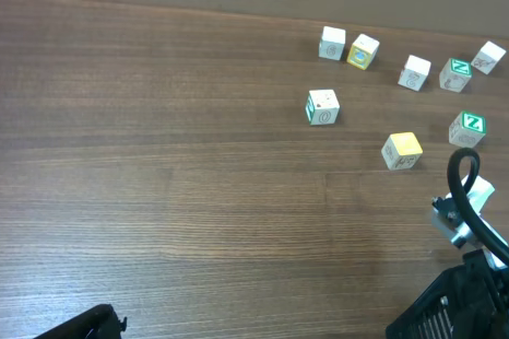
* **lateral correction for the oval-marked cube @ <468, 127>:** right
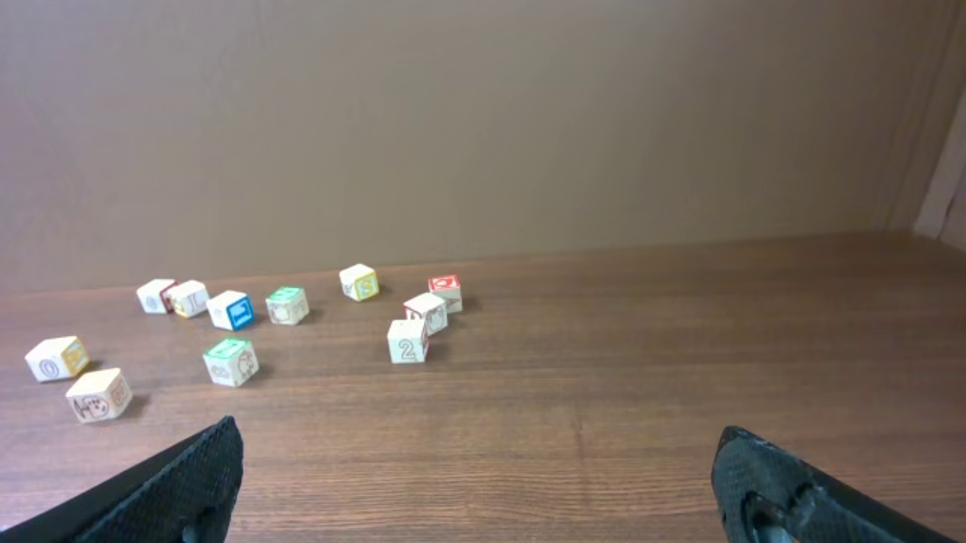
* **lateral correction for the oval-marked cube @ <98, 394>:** left
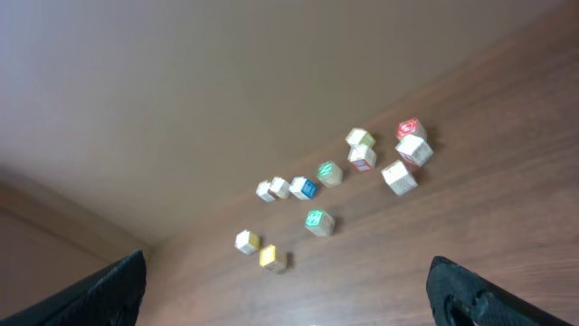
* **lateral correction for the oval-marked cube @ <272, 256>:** left
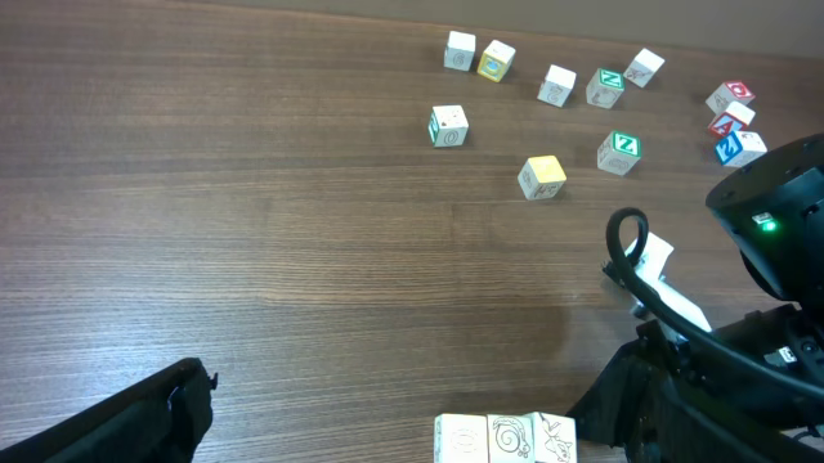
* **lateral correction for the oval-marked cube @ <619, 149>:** right
